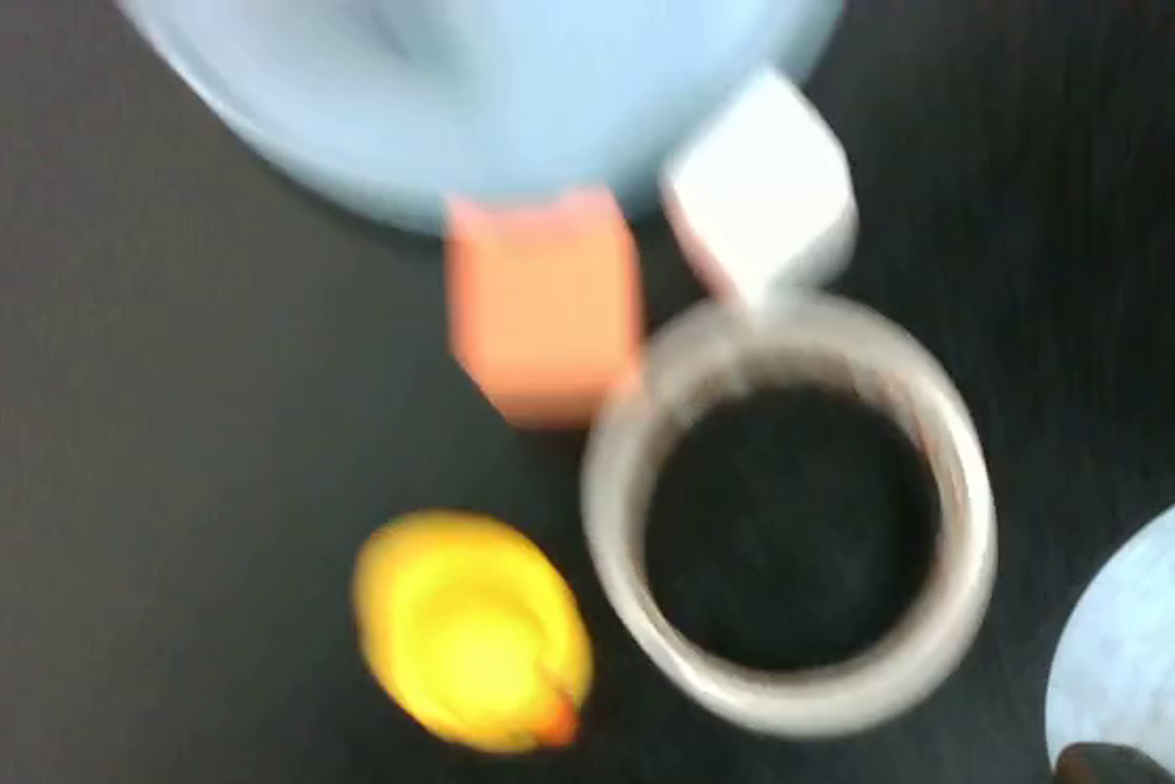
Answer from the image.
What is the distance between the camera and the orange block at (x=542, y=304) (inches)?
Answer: Roughly 11.8 in from the viewpoint.
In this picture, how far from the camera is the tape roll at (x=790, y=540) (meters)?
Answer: The camera is 0.320 m from the tape roll at (x=790, y=540).
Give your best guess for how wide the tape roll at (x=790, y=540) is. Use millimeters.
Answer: roughly 97 mm
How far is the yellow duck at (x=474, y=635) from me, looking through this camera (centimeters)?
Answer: About 29.7 cm.
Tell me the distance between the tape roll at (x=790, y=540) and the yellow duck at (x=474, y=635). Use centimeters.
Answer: About 8.1 cm, straight-line.
